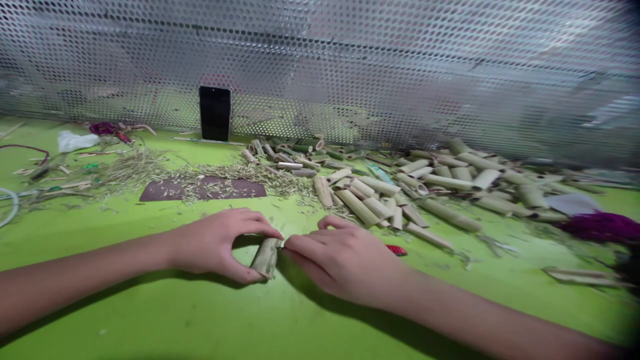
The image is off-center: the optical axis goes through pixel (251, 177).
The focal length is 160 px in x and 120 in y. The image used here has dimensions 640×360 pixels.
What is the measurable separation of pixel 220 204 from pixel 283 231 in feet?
0.394

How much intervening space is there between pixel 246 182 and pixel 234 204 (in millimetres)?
69

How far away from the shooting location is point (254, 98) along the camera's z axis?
38.9 centimetres

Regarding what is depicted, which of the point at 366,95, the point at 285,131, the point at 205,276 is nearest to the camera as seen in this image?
the point at 205,276

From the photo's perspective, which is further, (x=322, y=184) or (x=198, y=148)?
(x=198, y=148)

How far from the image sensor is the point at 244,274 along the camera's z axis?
169 mm

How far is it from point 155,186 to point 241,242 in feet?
0.664

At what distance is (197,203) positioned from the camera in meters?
0.274

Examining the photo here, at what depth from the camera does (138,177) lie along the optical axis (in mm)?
303

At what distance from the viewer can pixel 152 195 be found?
0.276 m

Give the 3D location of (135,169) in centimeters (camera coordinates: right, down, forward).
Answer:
(-23.0, -2.1, 31.6)

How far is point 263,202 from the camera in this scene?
292 mm

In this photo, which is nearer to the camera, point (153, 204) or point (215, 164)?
point (153, 204)

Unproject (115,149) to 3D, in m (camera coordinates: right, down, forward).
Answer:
(-0.316, -0.088, 0.371)

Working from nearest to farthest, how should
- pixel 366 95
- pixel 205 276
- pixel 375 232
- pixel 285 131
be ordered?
pixel 205 276 < pixel 375 232 < pixel 366 95 < pixel 285 131

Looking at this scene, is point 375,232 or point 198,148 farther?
point 198,148

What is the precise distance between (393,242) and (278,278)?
20.3 centimetres

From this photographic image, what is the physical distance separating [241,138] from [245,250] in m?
0.380

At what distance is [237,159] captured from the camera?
1.286 feet

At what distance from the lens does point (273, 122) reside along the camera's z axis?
1.467ft

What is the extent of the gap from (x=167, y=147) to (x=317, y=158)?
0.383m

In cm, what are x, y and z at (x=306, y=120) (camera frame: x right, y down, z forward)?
(15.1, -20.6, 43.3)

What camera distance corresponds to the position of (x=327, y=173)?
0.386m
